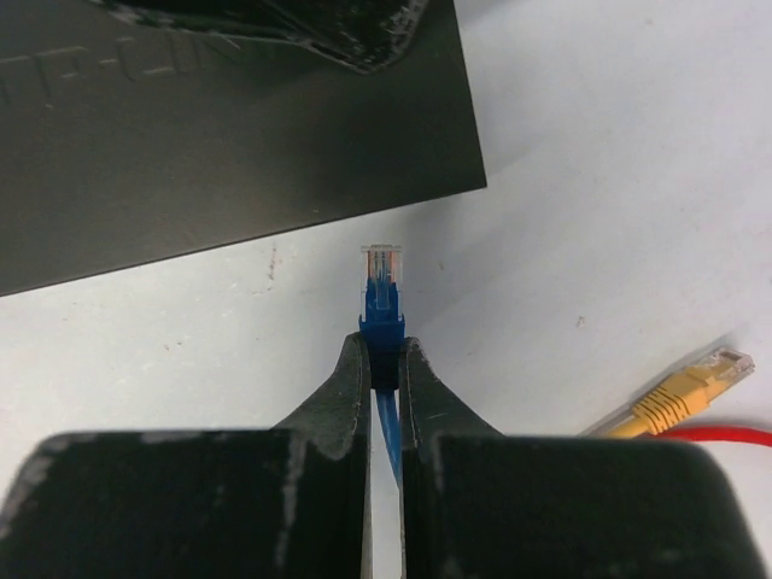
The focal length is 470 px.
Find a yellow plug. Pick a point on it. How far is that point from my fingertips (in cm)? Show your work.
Where the fingertips would meet: at (387, 346), depth ≈ 14.9 cm
Yellow plug: at (688, 392), depth ≈ 16.1 cm
Forward = object depth - fingertip depth = 16.1 - 14.9 = 1.2 cm
Right of the fingertips ≈ 10.4 cm
Down from the fingertips ≈ 1.8 cm
Distance = sqrt(forward^2 + right^2 + down^2) = sqrt(1.2^2 + 10.4^2 + 1.8^2) = 10.6 cm
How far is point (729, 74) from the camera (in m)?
0.156
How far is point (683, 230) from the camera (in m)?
0.163
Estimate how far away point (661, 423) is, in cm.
16.2
